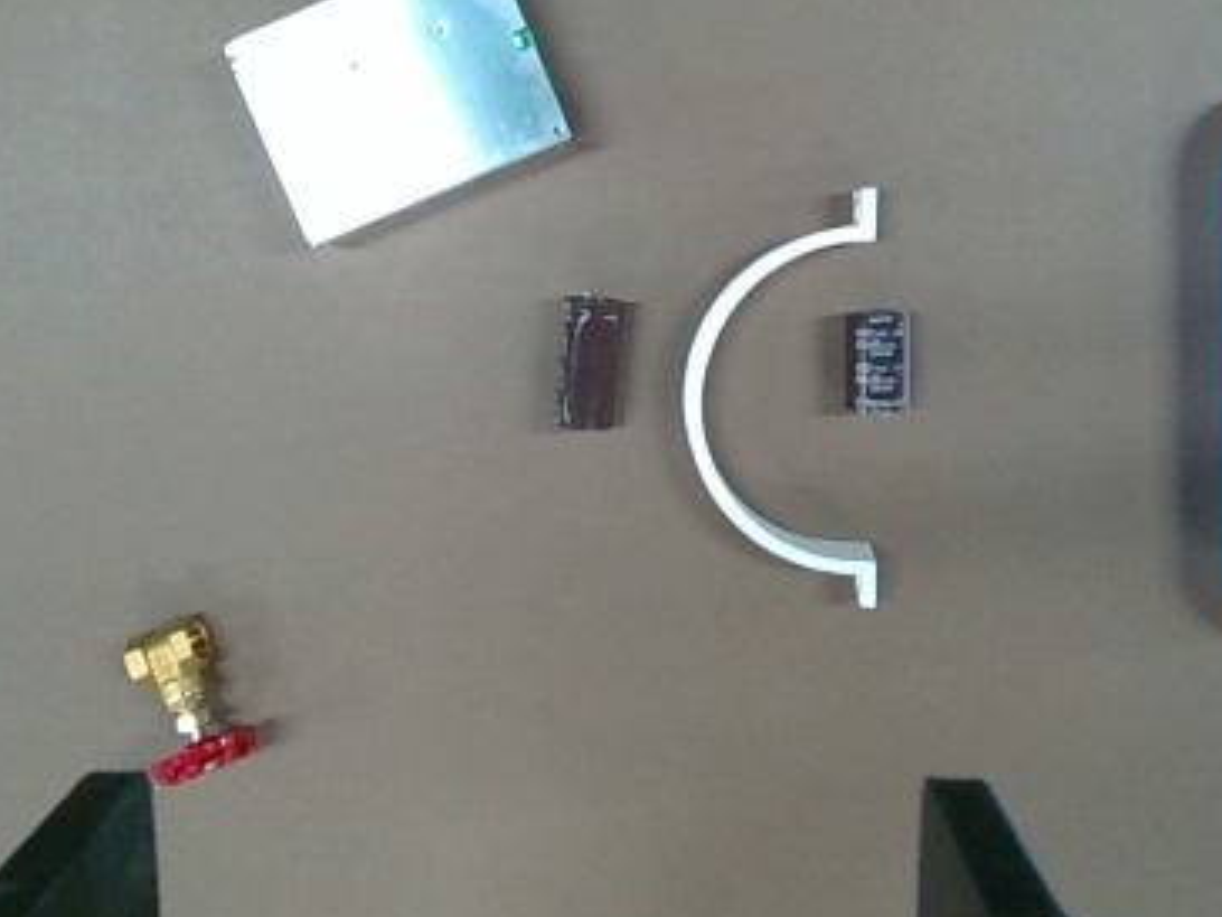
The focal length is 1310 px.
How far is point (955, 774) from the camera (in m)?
0.655
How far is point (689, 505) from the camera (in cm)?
64.2
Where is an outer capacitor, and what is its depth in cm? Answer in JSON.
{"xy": [592, 361], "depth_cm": 61.2}
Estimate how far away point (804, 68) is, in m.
0.621
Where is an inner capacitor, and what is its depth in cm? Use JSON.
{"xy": [877, 361], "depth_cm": 60.6}
